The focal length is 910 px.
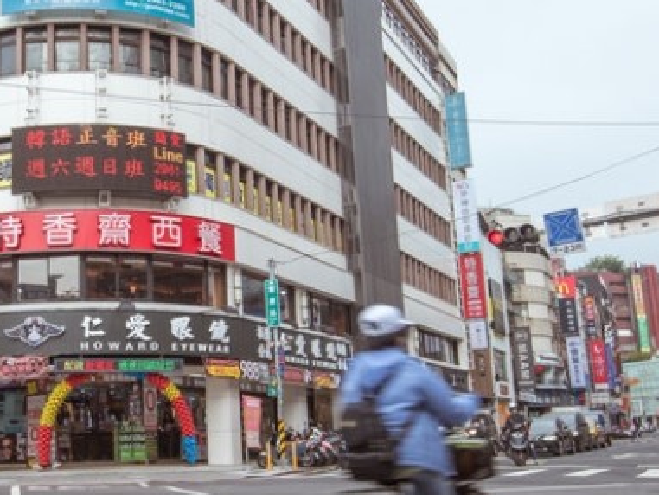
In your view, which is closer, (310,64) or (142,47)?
(142,47)

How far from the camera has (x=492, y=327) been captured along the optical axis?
221ft

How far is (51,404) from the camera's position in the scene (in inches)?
1035

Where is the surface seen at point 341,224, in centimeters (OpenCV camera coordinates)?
(39, -102, 4116)

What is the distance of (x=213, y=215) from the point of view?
30.5 meters

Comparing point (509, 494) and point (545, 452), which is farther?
point (545, 452)

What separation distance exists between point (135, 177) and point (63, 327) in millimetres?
5306

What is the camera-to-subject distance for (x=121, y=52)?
1175 inches

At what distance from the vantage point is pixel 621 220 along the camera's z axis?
1002 inches

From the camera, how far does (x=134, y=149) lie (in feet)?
93.2

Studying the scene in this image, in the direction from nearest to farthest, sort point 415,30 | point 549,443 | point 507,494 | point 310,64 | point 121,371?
point 507,494
point 121,371
point 549,443
point 310,64
point 415,30

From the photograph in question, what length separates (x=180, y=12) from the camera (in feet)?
100.0

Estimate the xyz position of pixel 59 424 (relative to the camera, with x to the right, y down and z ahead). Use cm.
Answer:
(-876, 573, 2828)

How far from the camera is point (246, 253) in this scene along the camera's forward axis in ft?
104

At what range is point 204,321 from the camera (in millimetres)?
28678

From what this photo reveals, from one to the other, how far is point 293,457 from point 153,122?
1166 centimetres

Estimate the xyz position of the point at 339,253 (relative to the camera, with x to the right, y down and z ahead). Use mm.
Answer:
(306, 291, 40151)

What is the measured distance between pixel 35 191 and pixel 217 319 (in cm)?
705

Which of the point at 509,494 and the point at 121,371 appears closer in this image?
the point at 509,494

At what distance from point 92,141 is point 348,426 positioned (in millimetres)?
24797

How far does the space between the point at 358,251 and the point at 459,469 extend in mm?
35743

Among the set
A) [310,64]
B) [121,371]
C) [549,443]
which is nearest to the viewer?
[121,371]

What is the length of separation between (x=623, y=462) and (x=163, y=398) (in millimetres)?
13972
